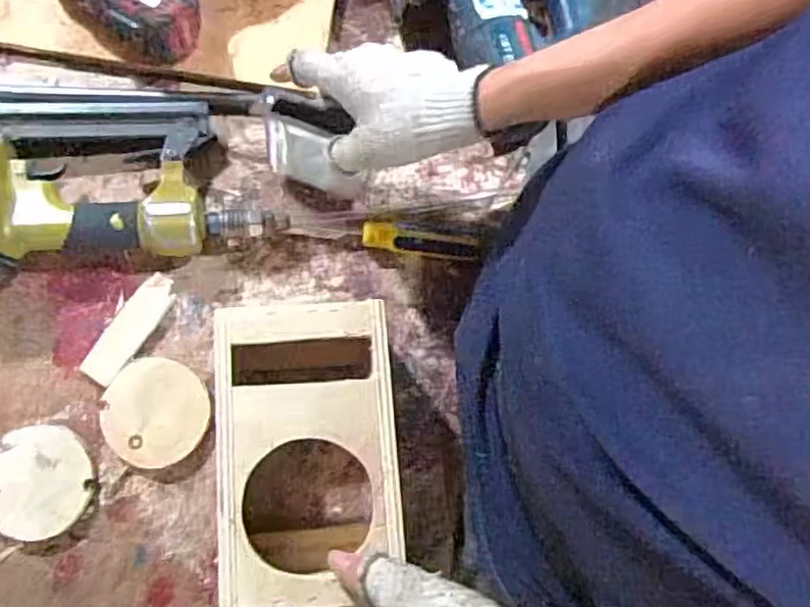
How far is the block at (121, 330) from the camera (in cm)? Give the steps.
Edge pixels: (169, 278), (90, 380)
Actual size: about 10.3 cm
Size in pixels = sqrt((169 - 90)^2 + (380 - 278)^2) = 129 px
Focal length: about 690 px
Distance = focal length * actual size / size in pixels = 690 * 10.3 / 129 = 55.1 cm
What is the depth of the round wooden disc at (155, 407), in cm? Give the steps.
Edge pixels: (155, 356), (155, 472)
Actual size: about 9.0 cm
Size in pixels = 472 - 356 = 116 px
Distance = focal length * actual size / size in pixels = 690 * 9.0 / 116 = 53.5 cm
